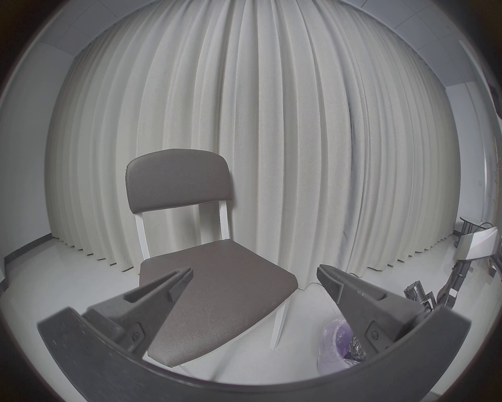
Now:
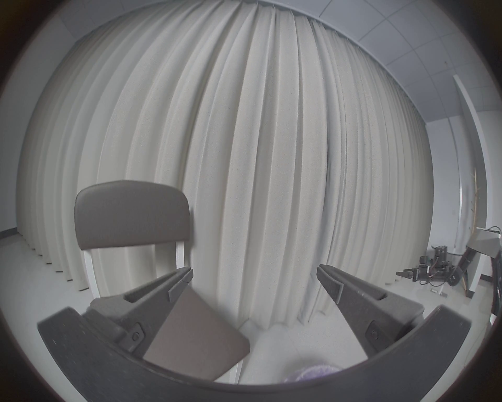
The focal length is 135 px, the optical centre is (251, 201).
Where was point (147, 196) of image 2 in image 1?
[193, 160]
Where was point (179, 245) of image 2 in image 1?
[222, 206]
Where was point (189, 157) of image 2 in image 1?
[221, 128]
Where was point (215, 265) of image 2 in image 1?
[254, 226]
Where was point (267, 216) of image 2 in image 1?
[299, 176]
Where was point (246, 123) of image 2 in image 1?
[269, 92]
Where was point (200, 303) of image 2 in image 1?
[246, 252]
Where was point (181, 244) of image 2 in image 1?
[224, 205]
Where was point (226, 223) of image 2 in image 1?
[261, 185]
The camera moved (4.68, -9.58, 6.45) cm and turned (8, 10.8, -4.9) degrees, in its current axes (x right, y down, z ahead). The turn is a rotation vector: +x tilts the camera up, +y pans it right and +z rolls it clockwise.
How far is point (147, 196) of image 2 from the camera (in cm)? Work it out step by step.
In image 1: (193, 160)
Lens distortion: too large to triangulate
Depth: about 36.9 cm
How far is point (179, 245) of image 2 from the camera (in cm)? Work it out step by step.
In image 1: (222, 206)
Lens distortion: too large to triangulate
Depth: about 47.9 cm
